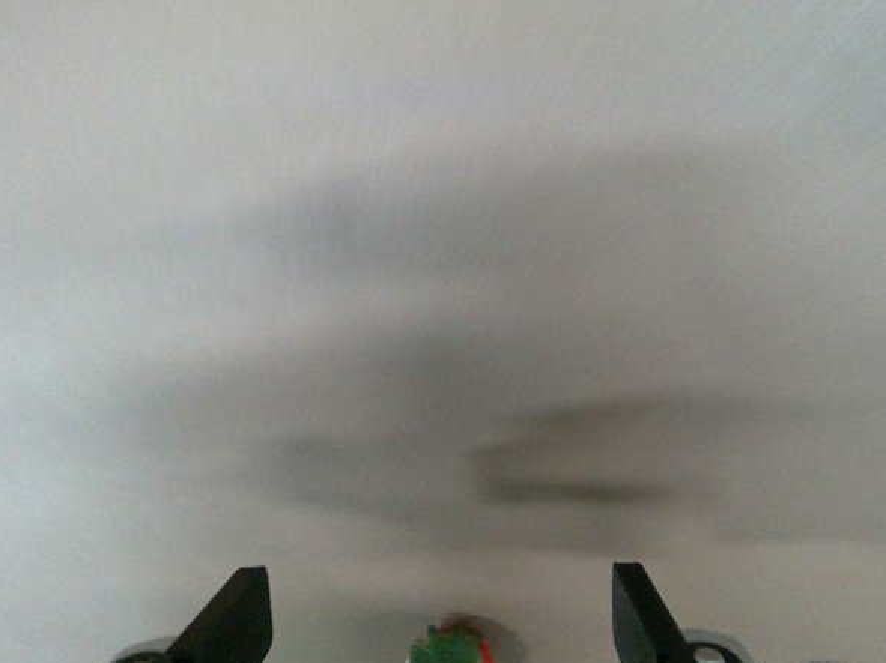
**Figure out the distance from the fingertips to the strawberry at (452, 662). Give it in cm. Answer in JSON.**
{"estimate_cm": 6.6}

